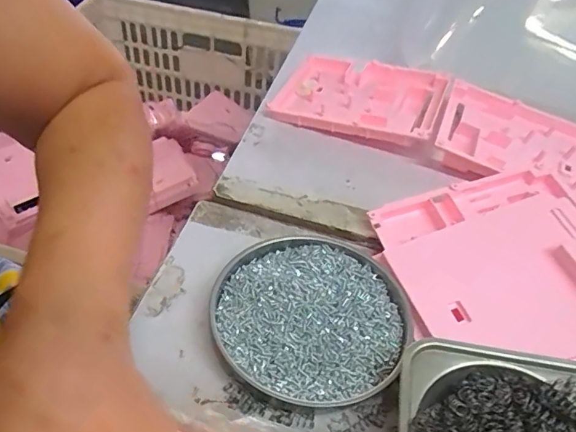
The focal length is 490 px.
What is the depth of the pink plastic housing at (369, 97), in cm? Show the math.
Edges: (284, 84), (438, 111)
Actual size ≈ 15.7 cm
Size in pixels = √((438 − 284)² + (111 − 84)²) = 156 px
Depth = focal length × actual size ÷ size in pixels = 490 × 15.7 ÷ 156 = 49.3 cm
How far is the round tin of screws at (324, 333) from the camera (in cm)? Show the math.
Edges: (210, 322), (412, 323)
Actual size ≈ 14.3 cm
Size in pixels = √((412 − 210)² + (323 − 322)²) = 202 px
Depth = focal length × actual size ÷ size in pixels = 490 × 14.3 ÷ 202 = 34.7 cm
